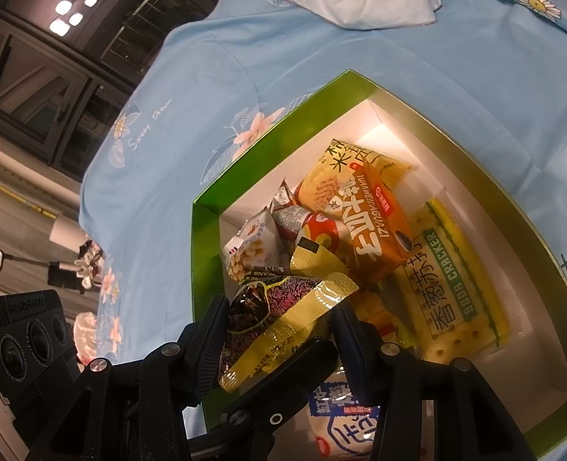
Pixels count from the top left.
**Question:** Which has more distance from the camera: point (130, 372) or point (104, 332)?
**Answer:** Point (104, 332)

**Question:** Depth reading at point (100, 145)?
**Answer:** 44.2 inches

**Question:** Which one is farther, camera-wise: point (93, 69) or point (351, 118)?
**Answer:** Point (93, 69)

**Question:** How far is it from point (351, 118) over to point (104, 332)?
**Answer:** 27.9 inches

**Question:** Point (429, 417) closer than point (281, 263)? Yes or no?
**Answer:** Yes

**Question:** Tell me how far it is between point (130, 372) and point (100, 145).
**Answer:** 60.8 inches

